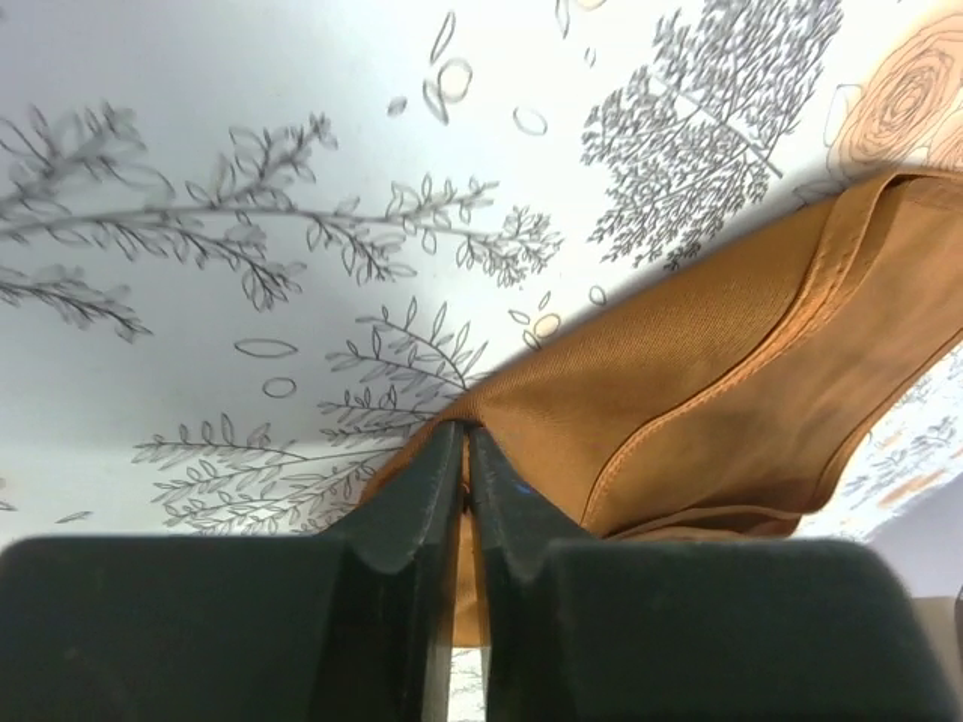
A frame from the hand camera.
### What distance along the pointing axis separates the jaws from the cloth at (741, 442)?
48 millimeters.

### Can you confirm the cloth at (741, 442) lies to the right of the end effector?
Yes.

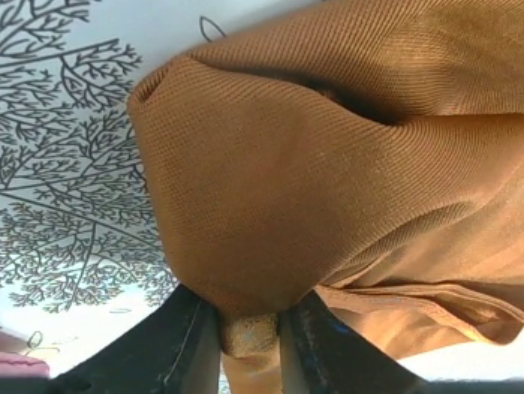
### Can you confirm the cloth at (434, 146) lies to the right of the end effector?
Yes.

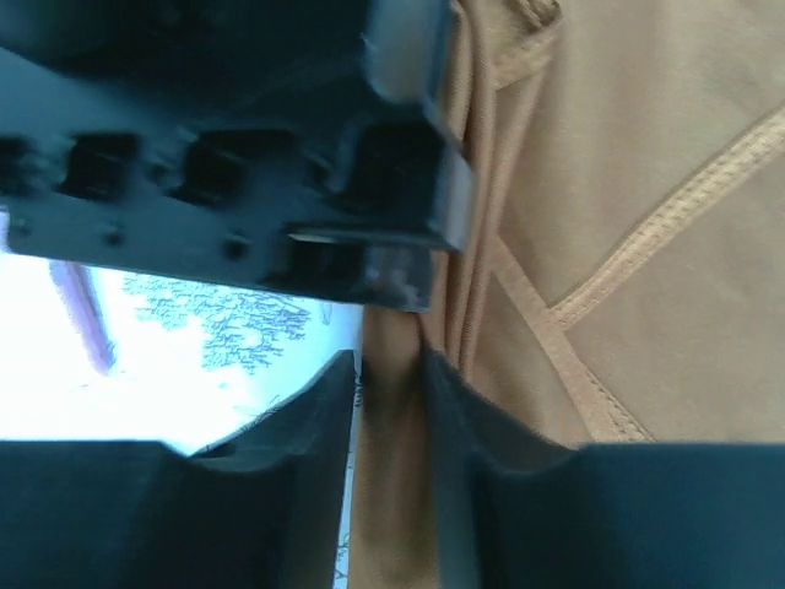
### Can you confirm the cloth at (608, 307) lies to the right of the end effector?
Yes.

